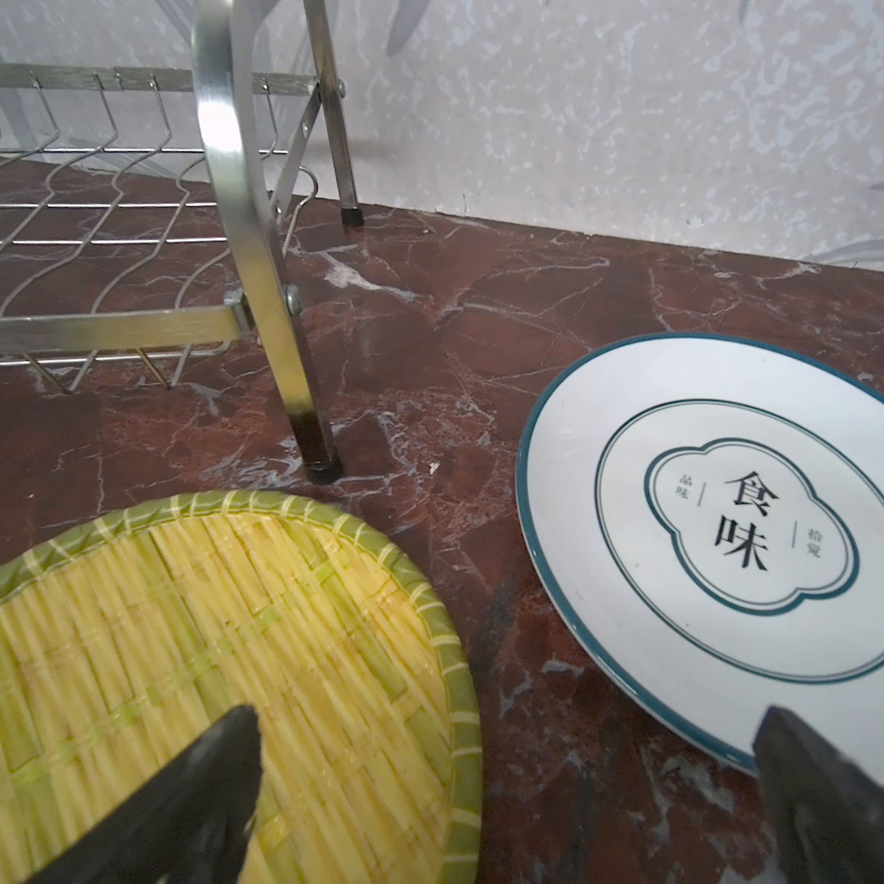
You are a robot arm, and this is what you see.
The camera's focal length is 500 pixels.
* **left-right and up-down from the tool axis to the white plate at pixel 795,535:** right: 5.0 in, down: 1.6 in
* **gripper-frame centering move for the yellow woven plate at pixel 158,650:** left: 4.5 in, down: 1.7 in
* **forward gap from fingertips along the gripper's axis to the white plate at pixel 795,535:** 4.4 in
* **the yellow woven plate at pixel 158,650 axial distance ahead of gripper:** 2.3 in
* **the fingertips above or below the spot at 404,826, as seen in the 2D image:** above
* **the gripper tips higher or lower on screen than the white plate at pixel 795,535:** lower
